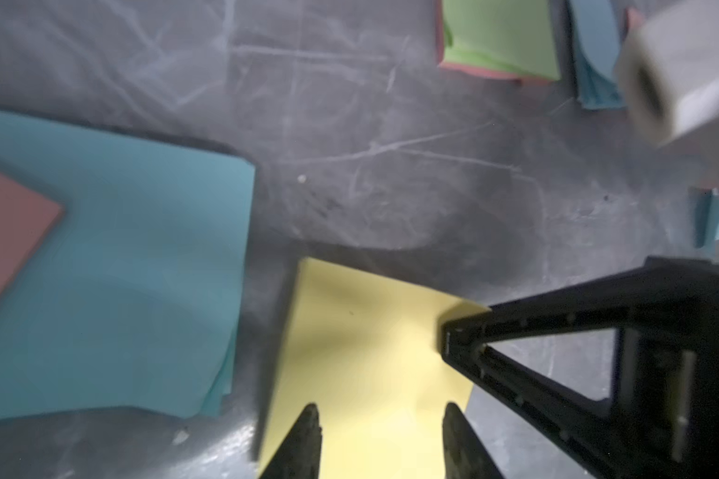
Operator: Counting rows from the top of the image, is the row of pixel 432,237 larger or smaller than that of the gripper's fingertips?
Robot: Smaller
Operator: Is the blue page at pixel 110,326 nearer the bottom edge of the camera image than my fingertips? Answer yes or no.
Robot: No
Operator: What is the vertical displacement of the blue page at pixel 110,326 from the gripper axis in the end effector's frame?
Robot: 3cm up
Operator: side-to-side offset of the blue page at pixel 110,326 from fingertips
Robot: 8cm left
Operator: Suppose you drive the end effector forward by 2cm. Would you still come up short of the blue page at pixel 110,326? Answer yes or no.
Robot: No
